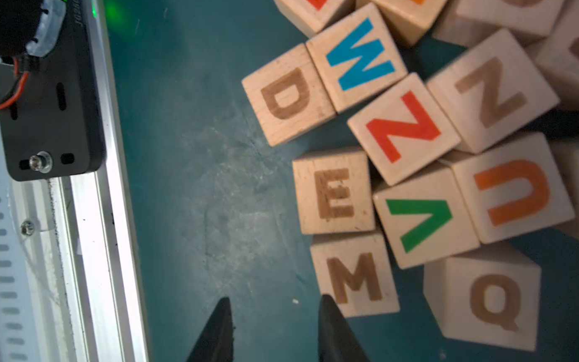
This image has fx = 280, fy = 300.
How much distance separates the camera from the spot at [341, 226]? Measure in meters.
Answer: 0.118
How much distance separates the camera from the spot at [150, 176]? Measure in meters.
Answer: 0.163
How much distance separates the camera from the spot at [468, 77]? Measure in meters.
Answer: 0.103
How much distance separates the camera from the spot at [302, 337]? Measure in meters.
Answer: 0.159
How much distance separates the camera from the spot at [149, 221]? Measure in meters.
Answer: 0.167
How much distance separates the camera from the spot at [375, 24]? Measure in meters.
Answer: 0.106
